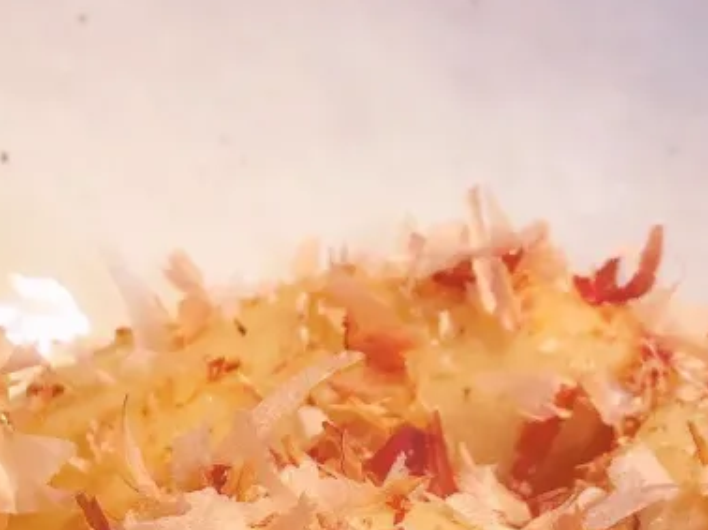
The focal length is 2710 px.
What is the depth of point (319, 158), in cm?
28.3
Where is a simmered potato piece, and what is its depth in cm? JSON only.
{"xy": [349, 382], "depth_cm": 25.0}
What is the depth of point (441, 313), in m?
0.255
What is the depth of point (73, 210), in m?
0.278
